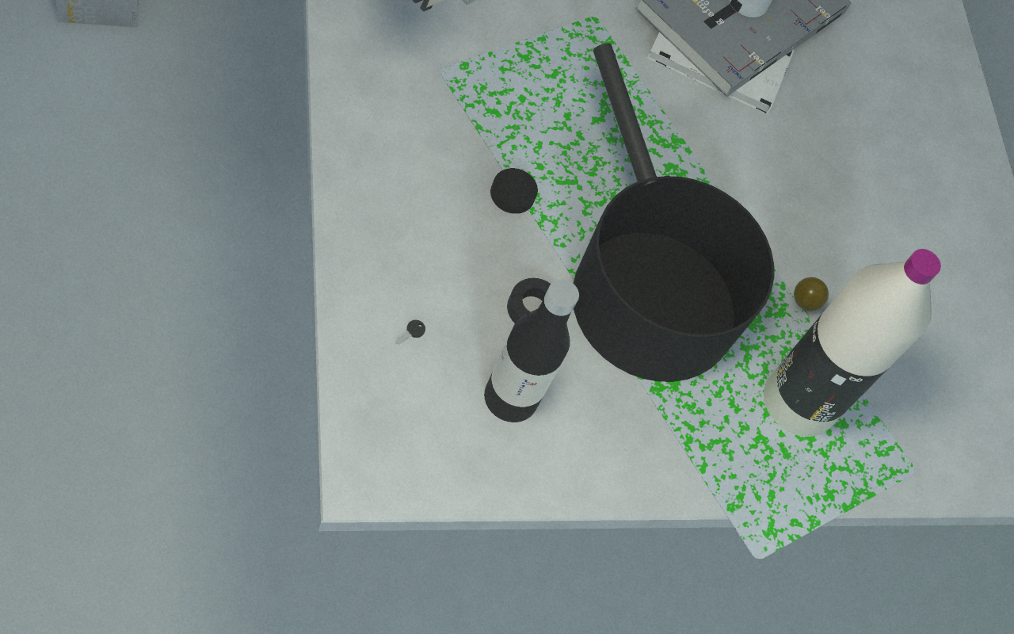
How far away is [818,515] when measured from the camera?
1.59 meters

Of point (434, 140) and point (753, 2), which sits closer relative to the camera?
point (434, 140)

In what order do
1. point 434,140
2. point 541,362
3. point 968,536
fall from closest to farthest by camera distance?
1. point 541,362
2. point 434,140
3. point 968,536

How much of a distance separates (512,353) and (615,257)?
27.7 centimetres

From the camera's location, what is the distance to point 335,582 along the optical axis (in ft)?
7.79

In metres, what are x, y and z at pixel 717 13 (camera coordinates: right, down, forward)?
(0.266, -0.384, 1.862)

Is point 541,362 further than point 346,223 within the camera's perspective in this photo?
No

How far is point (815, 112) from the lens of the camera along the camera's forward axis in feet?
6.13

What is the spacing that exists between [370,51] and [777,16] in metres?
0.53

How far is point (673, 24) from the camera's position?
6.028 ft

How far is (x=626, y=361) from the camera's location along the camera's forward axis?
1.61 meters

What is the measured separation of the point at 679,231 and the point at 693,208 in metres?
0.05

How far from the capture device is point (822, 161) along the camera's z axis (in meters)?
1.83

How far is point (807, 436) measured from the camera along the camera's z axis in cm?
163.6

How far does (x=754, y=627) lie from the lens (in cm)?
249.4

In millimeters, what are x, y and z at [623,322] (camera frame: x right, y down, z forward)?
(123, 6, 1556)

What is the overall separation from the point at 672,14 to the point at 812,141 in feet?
0.78
